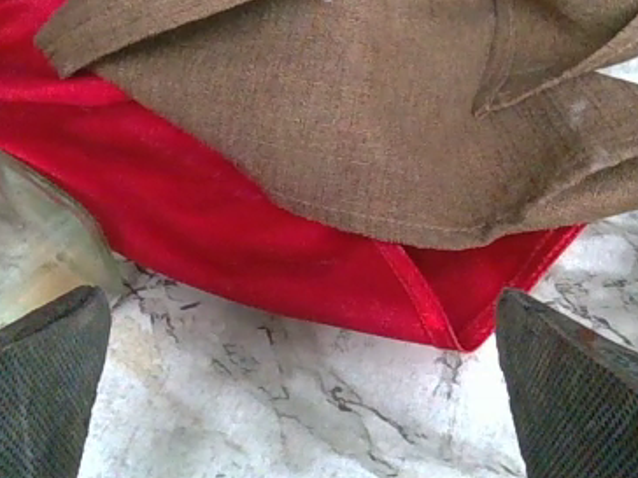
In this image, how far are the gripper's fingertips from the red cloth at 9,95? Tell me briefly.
approx 154mm

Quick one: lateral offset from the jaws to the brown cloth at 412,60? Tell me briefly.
Should be 45mm to the right.

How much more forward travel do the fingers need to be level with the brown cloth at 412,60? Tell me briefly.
Something like 124mm.

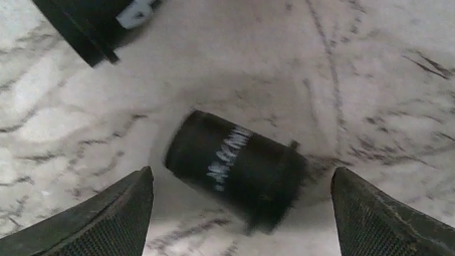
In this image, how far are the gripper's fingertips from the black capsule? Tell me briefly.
approx 23mm

